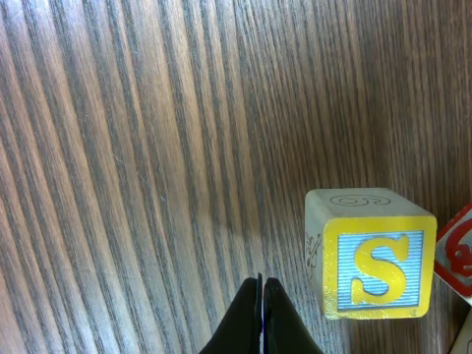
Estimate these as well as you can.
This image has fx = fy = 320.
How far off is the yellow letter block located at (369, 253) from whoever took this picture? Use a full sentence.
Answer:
In this image, the depth of the yellow letter block located at (369, 253) is roughly 8.2 cm.
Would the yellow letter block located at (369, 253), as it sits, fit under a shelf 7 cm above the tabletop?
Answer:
yep
